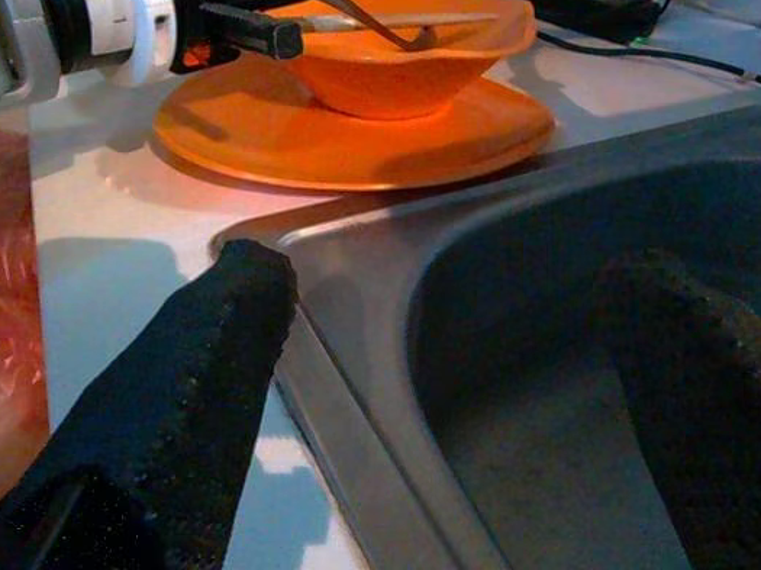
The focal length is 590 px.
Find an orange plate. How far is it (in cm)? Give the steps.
Location: (270, 134)
Endpoints: (159, 110), (539, 148)
Size in pixels = √((539 − 159)² + (148 − 110)²) = 382 px
True size ≈ 21.3 cm
Distance = focal length × true size / size in pixels = 590 × 21.3 / 382 = 32.9 cm
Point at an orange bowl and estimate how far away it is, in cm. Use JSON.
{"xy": [383, 80], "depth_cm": 30.6}
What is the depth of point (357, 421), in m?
0.180
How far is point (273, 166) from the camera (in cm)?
28.9
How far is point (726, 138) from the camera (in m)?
0.379
